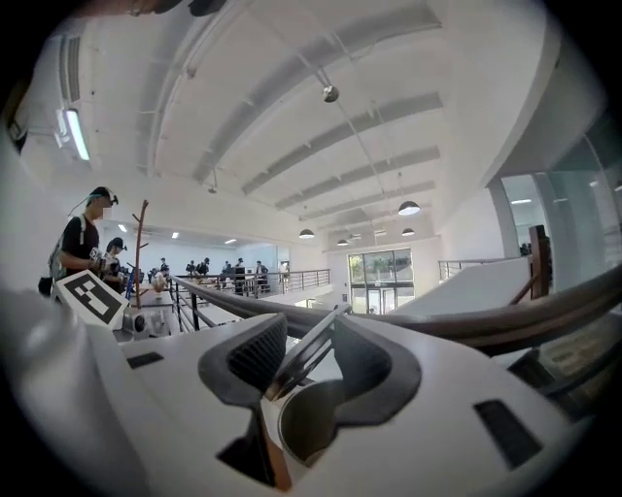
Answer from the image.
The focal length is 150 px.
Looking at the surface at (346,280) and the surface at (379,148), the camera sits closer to the surface at (379,148).
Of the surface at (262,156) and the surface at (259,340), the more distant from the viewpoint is the surface at (262,156).
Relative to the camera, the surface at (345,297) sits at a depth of 5.72 metres.
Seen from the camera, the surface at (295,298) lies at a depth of 5.10 metres.
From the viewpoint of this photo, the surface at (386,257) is 5.41 metres away.
